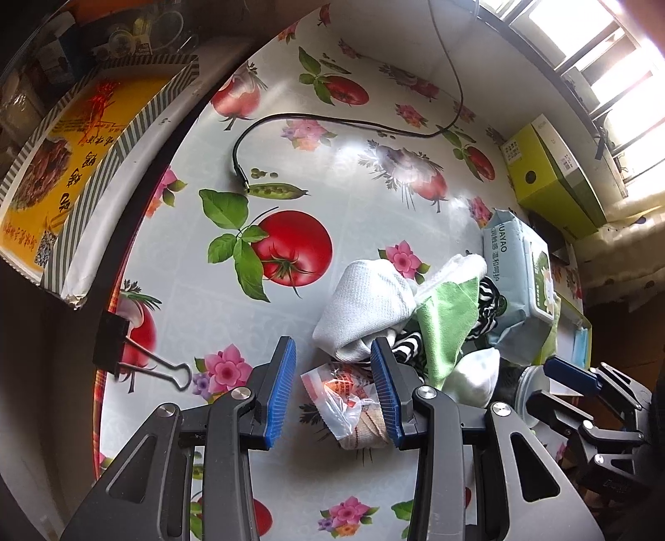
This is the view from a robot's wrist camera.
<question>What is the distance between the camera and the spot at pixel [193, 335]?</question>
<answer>I'd say 6.8in.</answer>
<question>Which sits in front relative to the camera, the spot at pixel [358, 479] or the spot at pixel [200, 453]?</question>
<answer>The spot at pixel [200, 453] is in front.</answer>
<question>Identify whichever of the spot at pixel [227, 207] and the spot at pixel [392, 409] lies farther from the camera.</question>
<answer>The spot at pixel [227, 207], I'd say.</answer>
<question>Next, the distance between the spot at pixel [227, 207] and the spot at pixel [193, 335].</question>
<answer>My estimate is 4.4in.</answer>
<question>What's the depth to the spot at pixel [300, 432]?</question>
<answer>Its depth is about 7.1in.</answer>
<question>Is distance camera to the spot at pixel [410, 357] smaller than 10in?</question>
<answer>Yes</answer>
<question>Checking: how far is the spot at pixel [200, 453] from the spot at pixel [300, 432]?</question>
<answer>They're about 3.4in apart.</answer>
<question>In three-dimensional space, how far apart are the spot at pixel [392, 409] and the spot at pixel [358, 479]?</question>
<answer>6.9in</answer>
